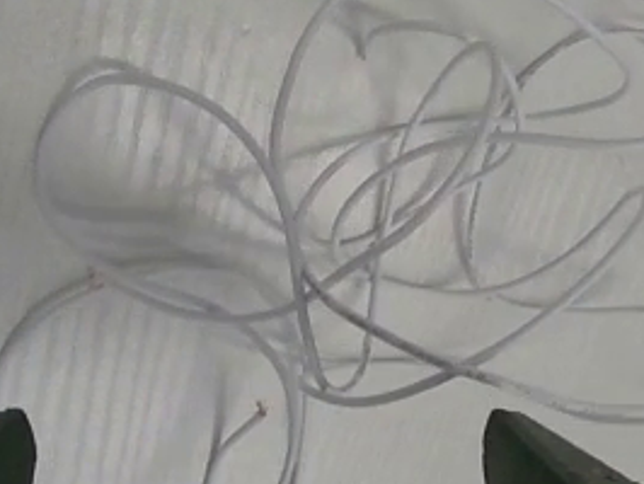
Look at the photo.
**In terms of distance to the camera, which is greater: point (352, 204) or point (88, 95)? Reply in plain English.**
Point (352, 204) is further.

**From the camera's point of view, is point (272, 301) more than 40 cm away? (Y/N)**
N.

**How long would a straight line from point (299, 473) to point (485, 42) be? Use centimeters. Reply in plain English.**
Just about 10.1 cm.

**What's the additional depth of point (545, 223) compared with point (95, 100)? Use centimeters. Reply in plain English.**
by 5.1 cm

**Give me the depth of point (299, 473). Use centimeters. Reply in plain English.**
I'd estimate 21.2 cm.

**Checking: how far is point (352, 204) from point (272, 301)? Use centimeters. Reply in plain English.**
roughly 2.6 cm

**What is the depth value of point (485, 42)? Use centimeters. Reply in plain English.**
Estimated at 20.4 cm.

